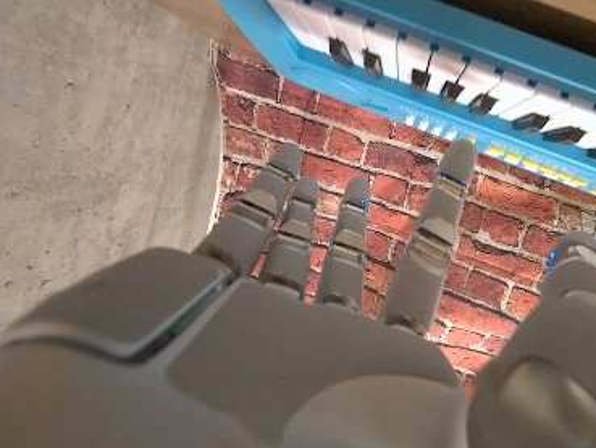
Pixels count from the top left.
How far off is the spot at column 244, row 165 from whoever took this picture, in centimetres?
94.9 centimetres

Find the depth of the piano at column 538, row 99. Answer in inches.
5.9 inches

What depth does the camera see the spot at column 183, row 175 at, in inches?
34.1 inches

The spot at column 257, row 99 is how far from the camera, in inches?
35.6 inches

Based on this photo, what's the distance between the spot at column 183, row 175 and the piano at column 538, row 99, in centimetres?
80.2 centimetres

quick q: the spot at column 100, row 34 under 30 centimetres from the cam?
No

